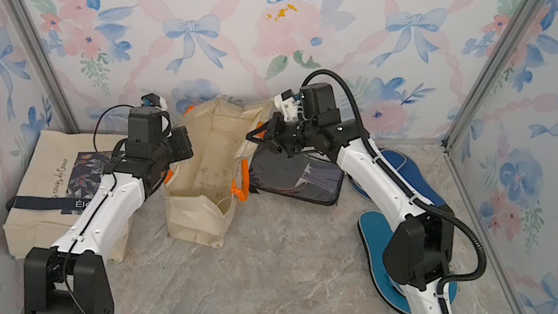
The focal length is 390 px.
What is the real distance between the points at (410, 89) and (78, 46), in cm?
92.1
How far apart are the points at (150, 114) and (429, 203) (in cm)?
48.7
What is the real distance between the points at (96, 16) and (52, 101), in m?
0.291
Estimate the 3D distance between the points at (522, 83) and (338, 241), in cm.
59.6
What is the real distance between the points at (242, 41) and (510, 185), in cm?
78.4
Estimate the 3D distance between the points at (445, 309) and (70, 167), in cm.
88.8
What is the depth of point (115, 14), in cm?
95.0
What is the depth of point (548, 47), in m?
0.876
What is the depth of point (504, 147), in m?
1.024
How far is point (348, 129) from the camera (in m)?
0.717
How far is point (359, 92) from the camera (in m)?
1.126
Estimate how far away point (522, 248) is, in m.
0.945
